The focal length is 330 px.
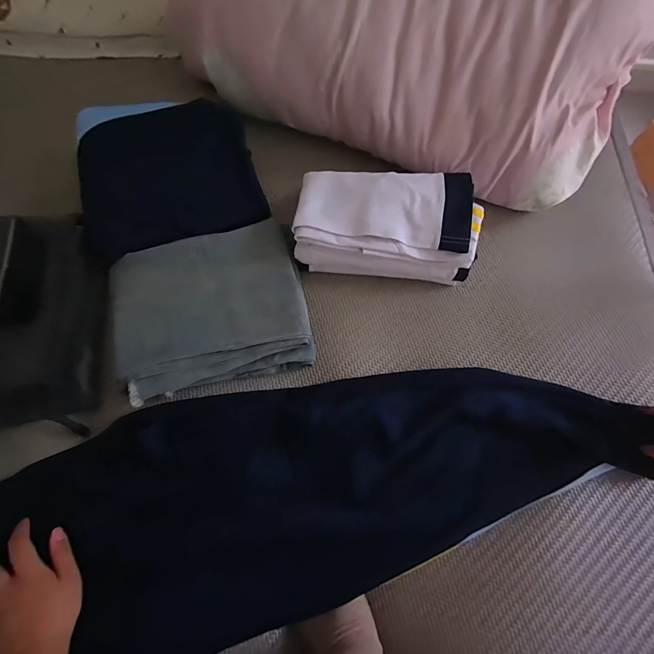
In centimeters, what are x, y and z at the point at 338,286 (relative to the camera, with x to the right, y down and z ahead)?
(1.8, -6.3, 51.6)

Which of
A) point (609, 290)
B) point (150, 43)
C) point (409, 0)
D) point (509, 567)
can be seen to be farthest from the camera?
point (150, 43)

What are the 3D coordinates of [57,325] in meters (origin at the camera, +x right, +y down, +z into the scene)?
(-0.357, -0.003, 0.440)

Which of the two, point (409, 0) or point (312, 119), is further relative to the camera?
point (312, 119)

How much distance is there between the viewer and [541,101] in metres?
0.45

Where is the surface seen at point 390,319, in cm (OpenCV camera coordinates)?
(9.5, -1.2, 49.9)

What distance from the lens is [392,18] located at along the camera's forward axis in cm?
45.8

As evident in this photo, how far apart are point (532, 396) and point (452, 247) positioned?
218 mm

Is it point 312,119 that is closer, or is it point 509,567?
point 509,567

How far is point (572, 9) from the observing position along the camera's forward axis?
1.397 ft

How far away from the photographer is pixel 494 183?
50.7 cm

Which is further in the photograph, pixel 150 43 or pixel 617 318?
pixel 150 43

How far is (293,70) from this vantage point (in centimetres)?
50.8

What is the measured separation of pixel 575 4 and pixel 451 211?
0.965ft

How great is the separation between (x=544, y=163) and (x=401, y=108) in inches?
8.73

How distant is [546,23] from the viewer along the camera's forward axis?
1.419ft

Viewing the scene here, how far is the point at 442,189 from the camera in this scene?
470 mm

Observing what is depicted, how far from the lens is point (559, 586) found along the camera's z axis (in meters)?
0.39

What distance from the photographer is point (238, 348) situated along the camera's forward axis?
441 mm

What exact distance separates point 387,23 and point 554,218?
15.26 inches

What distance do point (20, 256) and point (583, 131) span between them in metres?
0.78

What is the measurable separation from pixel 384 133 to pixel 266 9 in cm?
23.2

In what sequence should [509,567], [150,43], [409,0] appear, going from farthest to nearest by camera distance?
[150,43] → [409,0] → [509,567]
